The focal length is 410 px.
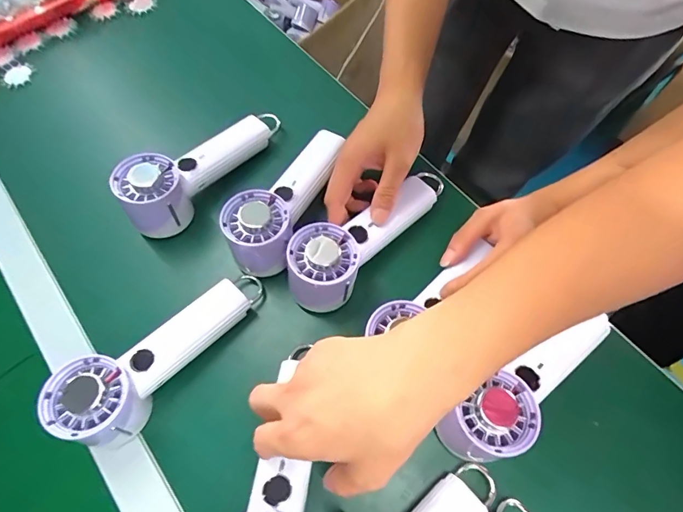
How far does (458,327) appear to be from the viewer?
0.23 metres

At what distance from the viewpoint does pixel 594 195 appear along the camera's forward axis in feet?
0.87

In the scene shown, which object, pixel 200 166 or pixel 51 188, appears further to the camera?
pixel 51 188

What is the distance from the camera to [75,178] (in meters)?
0.71

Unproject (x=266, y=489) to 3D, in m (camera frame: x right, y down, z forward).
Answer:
(-0.056, 0.174, 0.301)

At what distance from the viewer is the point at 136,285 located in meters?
0.92

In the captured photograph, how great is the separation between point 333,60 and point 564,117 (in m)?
0.61

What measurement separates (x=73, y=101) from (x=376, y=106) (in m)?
0.55

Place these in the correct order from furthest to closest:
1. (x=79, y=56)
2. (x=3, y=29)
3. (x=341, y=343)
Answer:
(x=79, y=56)
(x=3, y=29)
(x=341, y=343)

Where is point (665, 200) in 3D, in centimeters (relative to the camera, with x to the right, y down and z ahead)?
(18.3, -3.1, 23.1)

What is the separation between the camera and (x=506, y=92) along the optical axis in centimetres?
72.6

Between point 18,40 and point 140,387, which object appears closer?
point 140,387

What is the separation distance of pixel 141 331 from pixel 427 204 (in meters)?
0.79

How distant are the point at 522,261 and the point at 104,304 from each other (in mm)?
857

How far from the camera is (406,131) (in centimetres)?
38.3

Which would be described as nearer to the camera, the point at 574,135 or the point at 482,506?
the point at 482,506

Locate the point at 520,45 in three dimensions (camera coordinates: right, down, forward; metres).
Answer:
(0.287, -0.336, 0.663)

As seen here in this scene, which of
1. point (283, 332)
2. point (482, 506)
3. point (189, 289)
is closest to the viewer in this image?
point (482, 506)

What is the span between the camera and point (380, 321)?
0.34m

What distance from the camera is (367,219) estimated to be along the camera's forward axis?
0.40 m

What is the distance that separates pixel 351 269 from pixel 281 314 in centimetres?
10.2

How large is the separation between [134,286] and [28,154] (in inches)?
15.04

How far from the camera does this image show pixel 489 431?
0.30 meters
